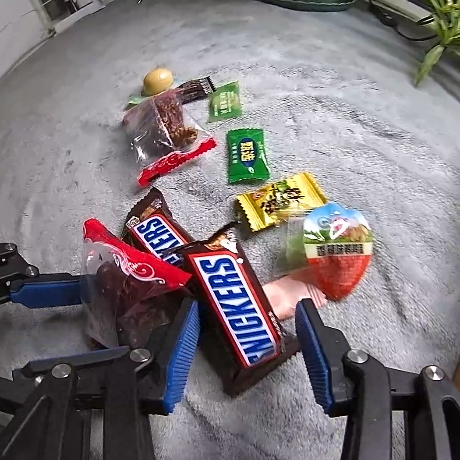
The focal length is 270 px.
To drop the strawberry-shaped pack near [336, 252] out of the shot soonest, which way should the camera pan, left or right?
left

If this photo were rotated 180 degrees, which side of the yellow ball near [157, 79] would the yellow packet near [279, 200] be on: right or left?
left

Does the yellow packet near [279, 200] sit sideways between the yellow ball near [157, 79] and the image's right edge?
yes

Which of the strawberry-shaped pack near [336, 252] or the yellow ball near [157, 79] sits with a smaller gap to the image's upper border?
the yellow ball

